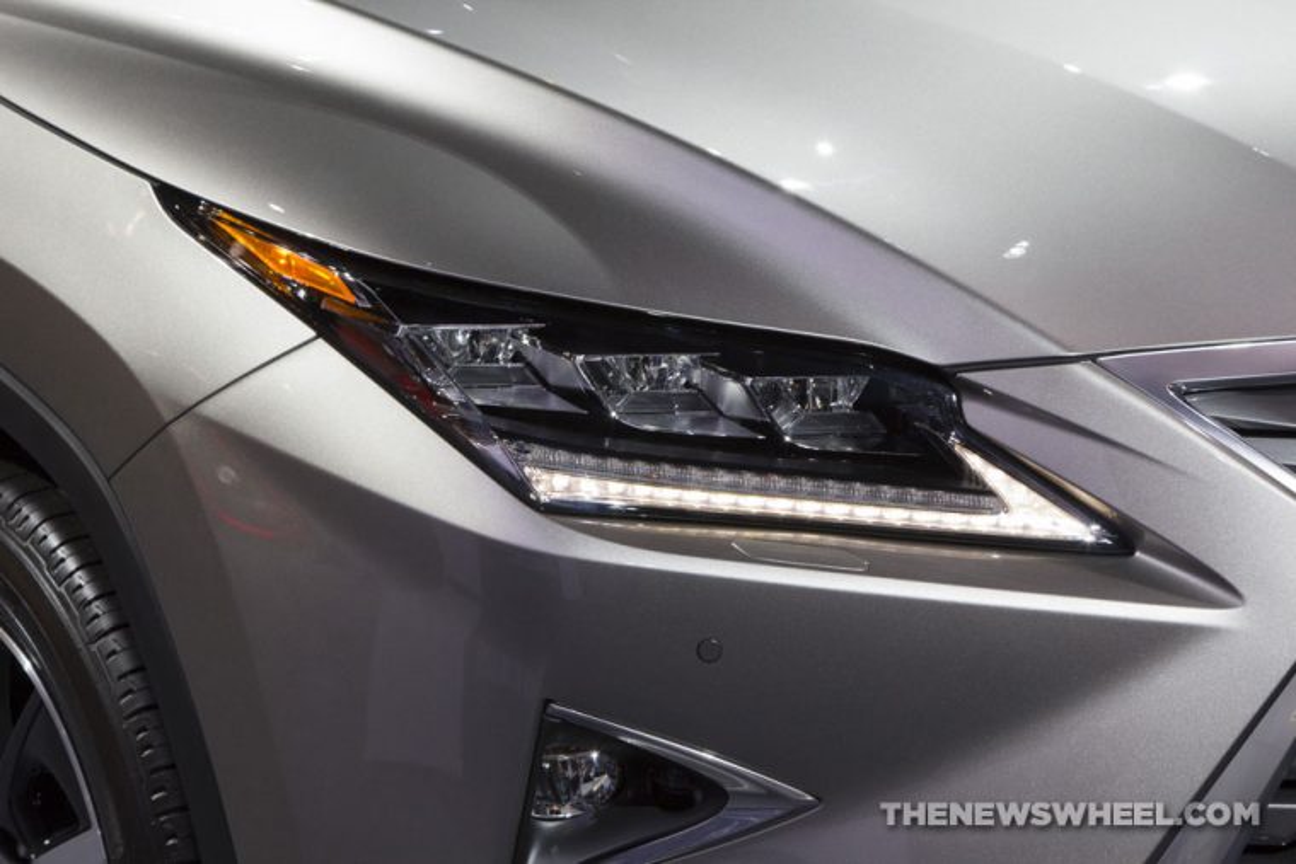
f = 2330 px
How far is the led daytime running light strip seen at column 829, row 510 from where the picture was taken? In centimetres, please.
172.0 centimetres

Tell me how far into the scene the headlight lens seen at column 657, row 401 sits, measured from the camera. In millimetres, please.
1746 millimetres

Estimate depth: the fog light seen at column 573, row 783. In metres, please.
1.740 metres

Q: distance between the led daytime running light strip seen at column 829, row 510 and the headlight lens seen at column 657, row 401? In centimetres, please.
15.3 centimetres

